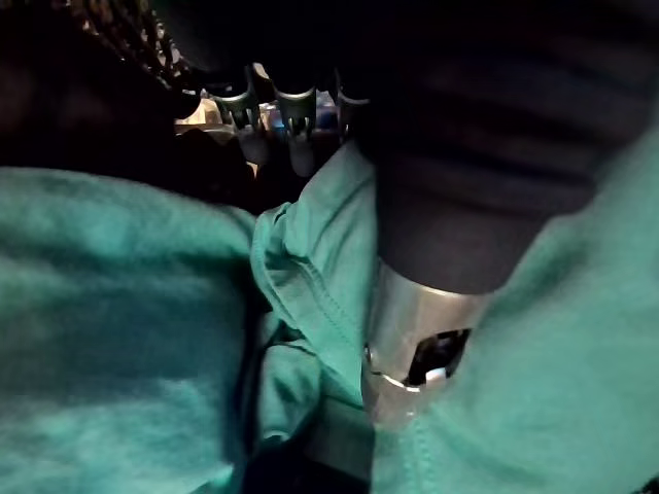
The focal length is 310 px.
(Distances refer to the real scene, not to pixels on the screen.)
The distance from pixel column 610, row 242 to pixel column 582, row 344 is 2.6 centimeters.
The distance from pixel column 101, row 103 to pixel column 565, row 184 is 15.0 centimeters.
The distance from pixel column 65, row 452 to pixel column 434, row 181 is 9.6 centimeters.
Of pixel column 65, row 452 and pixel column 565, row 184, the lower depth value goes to pixel column 565, row 184.
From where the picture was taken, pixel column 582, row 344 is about 7.3 centimeters away.
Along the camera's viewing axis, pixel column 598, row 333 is 7.2 centimeters out.
